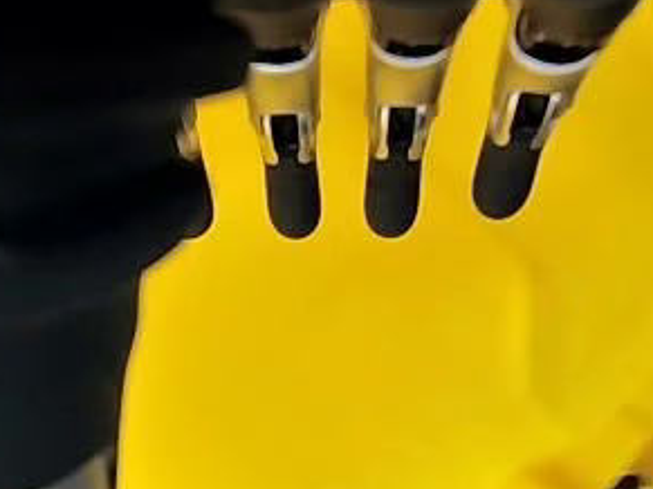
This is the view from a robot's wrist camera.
The spot at pixel [479, 171] has a depth from the camera of 6 inches.
Seen from the camera, the spot at pixel [270, 151] lies at a depth of 6 inches.
Looking through the camera, the spot at pixel [584, 445] is about 12 inches away.
Behind the spot at pixel [131, 256], at a greater camera distance, sits the spot at pixel [465, 368], by 8 inches.
Of the spot at pixel [5, 292] and the spot at pixel [247, 351], the more distant from the viewpoint is the spot at pixel [247, 351].
Taking depth into account, the spot at pixel [5, 292] and the spot at pixel [247, 351] are 7 inches apart.
